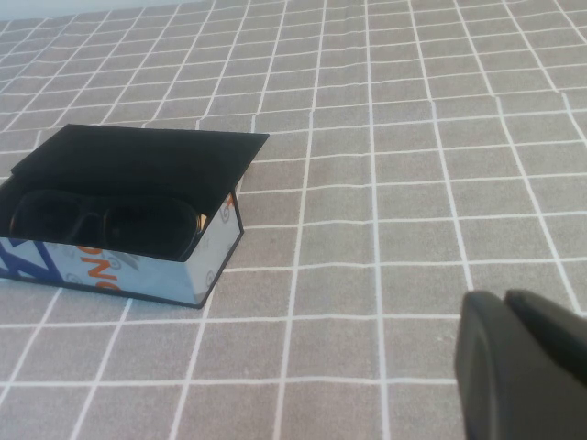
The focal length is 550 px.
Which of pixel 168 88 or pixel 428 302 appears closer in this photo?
pixel 428 302

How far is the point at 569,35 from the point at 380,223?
313 mm

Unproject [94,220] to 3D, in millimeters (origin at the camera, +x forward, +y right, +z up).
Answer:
(331, -116, 7)

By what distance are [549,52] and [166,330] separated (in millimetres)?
409

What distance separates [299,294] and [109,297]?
11.4 cm

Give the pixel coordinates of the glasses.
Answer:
[105,223]

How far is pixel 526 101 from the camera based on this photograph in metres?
0.437

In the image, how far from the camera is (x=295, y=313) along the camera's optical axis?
30.2 centimetres

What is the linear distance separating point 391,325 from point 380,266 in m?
0.044

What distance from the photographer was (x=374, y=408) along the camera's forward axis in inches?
9.94

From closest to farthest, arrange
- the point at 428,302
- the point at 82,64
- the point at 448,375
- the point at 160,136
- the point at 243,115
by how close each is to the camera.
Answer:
the point at 448,375, the point at 428,302, the point at 160,136, the point at 243,115, the point at 82,64

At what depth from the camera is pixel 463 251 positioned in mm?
321

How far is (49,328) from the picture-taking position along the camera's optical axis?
31.8 centimetres

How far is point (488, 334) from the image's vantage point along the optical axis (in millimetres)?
100

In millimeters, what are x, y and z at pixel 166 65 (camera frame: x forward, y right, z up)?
(589, -132, 175)

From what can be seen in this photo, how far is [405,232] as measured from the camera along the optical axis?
13.36 inches

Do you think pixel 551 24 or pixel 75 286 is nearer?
pixel 75 286

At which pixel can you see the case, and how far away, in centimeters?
(138, 159), 37.3 centimeters

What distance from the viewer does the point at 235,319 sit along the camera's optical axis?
0.304 meters
